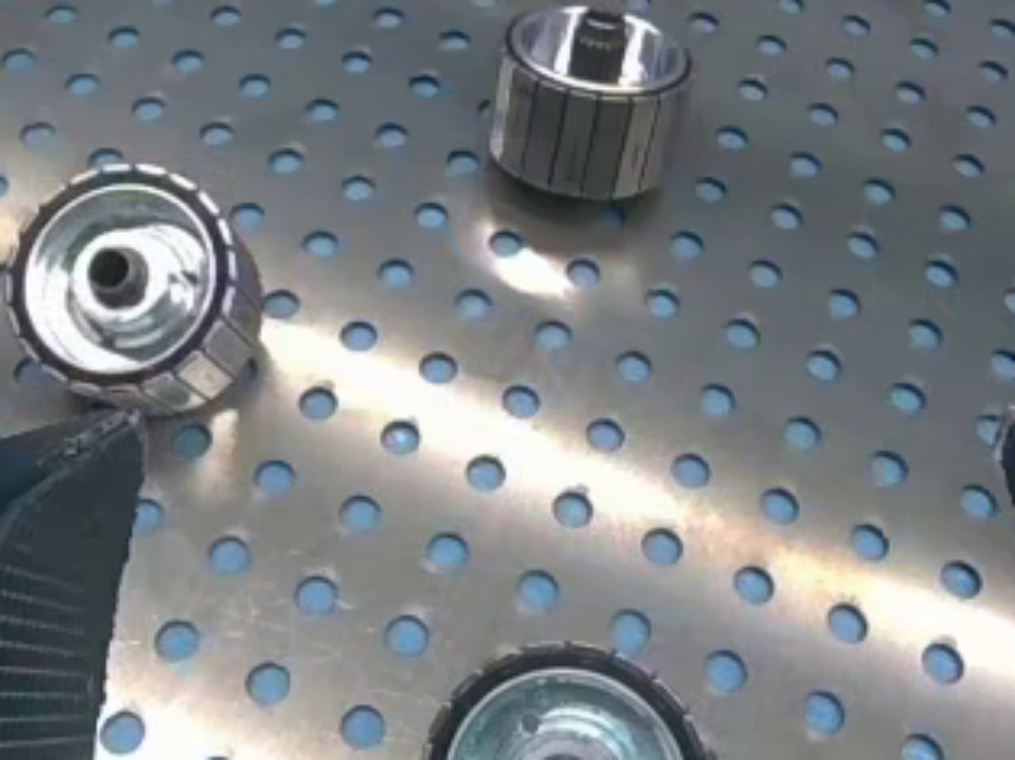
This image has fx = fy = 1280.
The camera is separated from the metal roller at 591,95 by 239 mm.
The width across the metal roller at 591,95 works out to 36 mm.
